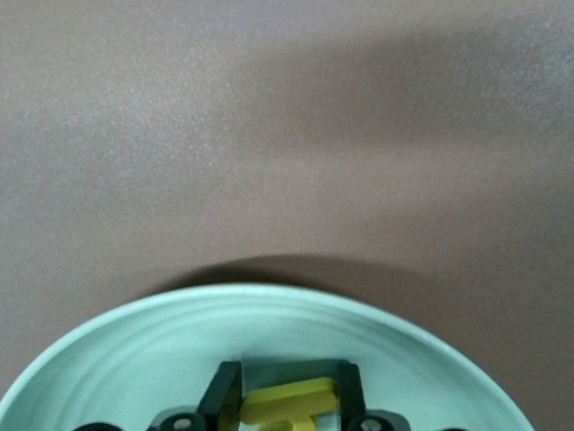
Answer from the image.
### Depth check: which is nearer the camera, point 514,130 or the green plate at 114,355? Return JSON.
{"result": "point 514,130"}

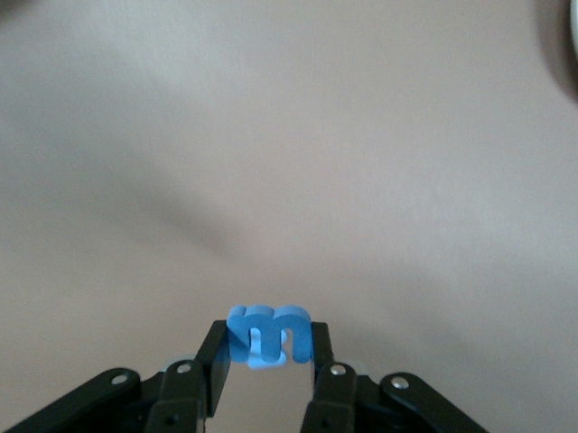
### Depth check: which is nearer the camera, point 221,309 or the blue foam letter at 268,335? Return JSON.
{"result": "blue foam letter at 268,335"}

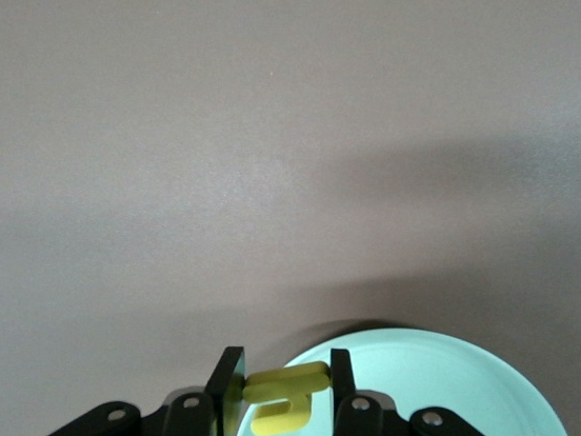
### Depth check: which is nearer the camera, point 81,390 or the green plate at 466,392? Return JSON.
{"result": "green plate at 466,392"}

